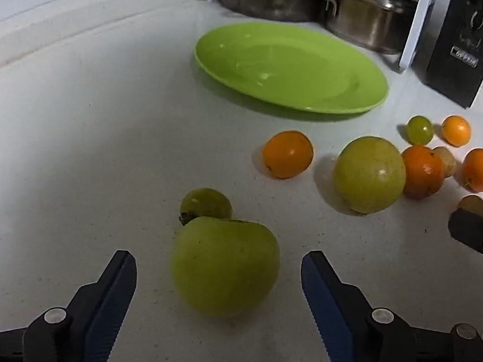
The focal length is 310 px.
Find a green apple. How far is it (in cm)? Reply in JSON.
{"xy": [226, 264], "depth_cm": 11.9}
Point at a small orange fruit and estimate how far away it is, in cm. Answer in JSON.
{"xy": [287, 153], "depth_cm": 19.9}
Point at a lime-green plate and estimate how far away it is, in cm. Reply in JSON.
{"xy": [284, 65], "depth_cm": 33.5}
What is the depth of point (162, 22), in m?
0.434
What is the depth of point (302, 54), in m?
0.364
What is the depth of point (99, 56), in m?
0.342
